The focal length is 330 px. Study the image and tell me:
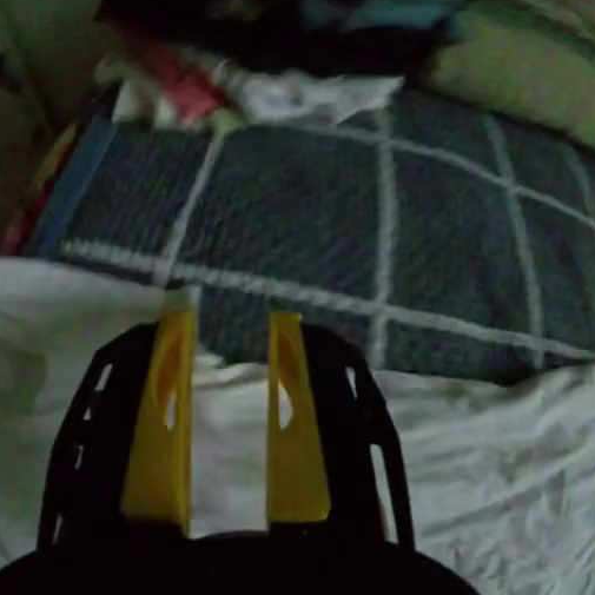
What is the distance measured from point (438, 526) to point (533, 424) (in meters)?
0.16

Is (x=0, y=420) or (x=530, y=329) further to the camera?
(x=530, y=329)

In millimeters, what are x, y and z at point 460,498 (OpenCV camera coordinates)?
(167, 191, 274)

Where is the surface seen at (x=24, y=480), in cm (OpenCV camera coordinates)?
(-24.8, 16.8, 20.9)

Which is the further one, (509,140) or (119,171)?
(509,140)

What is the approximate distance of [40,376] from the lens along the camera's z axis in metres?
0.25

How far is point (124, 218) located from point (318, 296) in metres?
0.24

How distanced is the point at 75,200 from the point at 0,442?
293 millimetres

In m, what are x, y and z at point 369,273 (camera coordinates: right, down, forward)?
(0.079, -0.026, 0.363)

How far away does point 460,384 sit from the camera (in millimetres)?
325

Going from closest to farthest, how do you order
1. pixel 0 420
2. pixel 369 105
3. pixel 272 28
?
pixel 0 420, pixel 272 28, pixel 369 105

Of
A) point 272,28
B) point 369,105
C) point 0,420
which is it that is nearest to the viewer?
point 0,420

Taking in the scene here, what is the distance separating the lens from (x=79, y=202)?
1.128 ft

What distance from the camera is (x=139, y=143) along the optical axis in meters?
0.39

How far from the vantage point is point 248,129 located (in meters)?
0.43

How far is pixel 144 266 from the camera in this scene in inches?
12.70

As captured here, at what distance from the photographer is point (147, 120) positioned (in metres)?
0.40

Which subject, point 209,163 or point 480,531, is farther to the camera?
point 209,163

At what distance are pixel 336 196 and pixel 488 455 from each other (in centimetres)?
33.7

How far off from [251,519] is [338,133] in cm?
48.1

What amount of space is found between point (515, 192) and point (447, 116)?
0.596ft

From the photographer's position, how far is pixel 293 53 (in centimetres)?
36.2

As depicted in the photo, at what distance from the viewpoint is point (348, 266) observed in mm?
362
